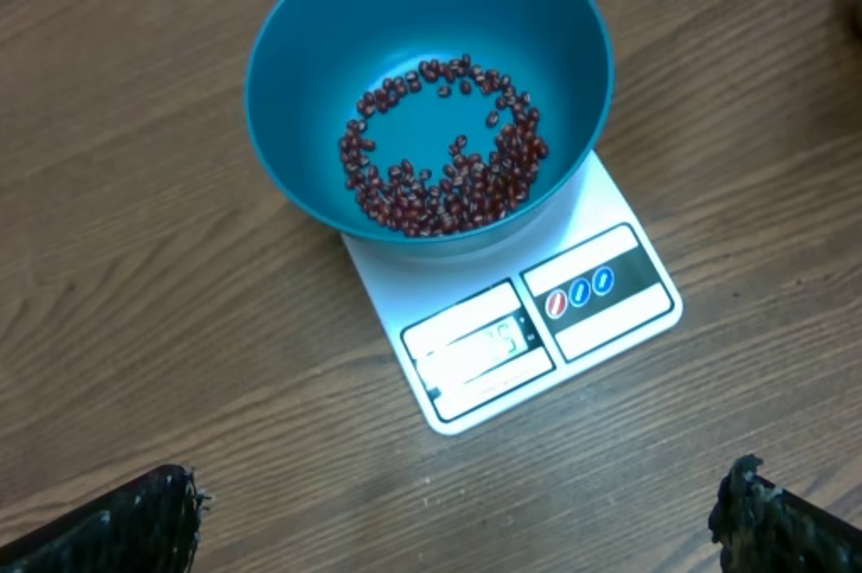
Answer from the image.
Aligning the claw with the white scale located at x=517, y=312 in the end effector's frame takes 1.1 inches right and 2.4 inches down.
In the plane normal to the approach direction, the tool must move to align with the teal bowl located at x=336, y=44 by 2.7 inches left and 2.7 inches up.
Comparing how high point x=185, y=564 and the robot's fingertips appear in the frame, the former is lower.
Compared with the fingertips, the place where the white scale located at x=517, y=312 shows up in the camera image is higher.
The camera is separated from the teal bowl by 11.4 inches.
